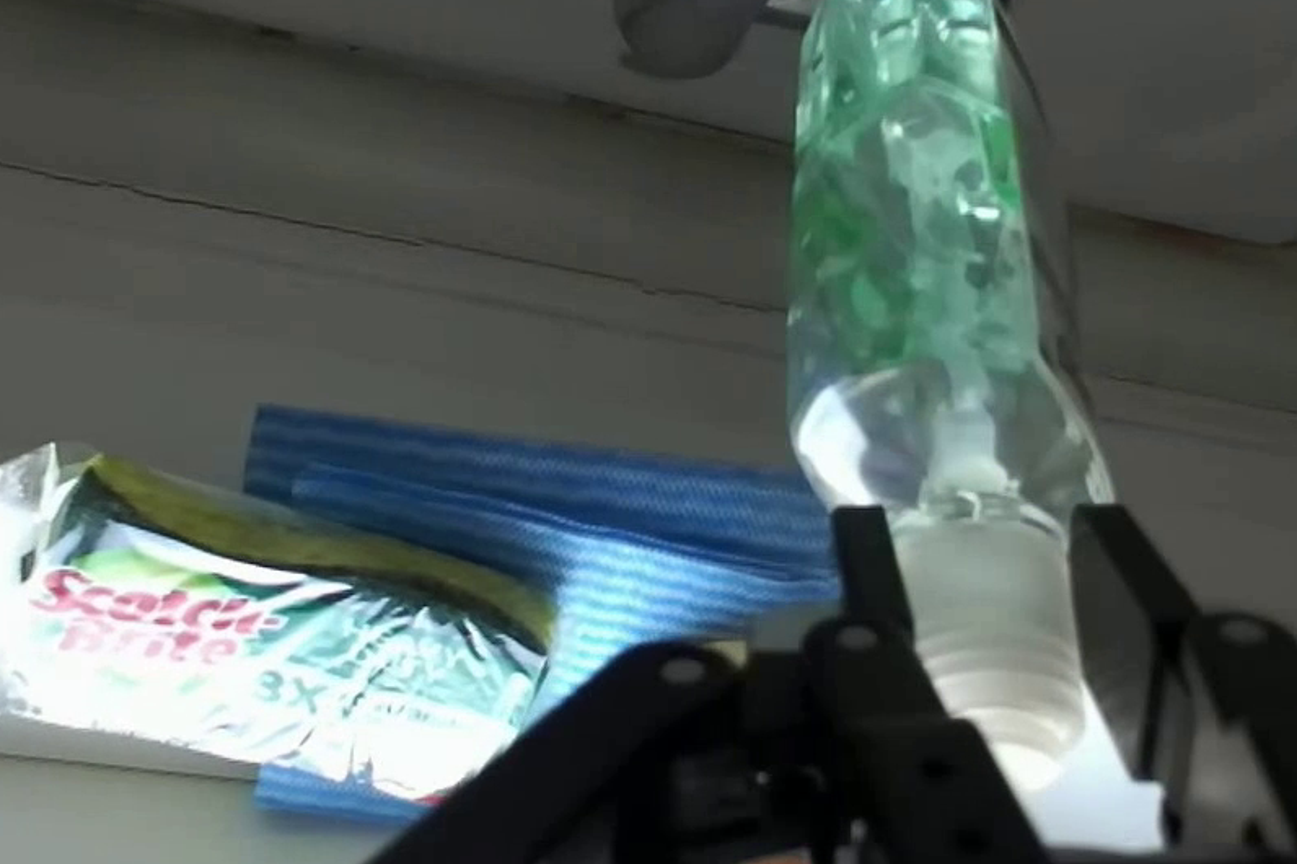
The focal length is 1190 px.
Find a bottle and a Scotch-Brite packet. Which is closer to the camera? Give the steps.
Bottle: at (936, 416), depth ≈ 17.8 cm
Scotch-Brite packet: at (256, 636), depth ≈ 28.6 cm
Comparison: 17.8 < 28.6
Answer: bottle
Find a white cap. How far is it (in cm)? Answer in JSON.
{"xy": [988, 571], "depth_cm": 16.7}
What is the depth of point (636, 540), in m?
0.303
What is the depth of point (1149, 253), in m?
0.528
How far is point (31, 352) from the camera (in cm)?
34.4
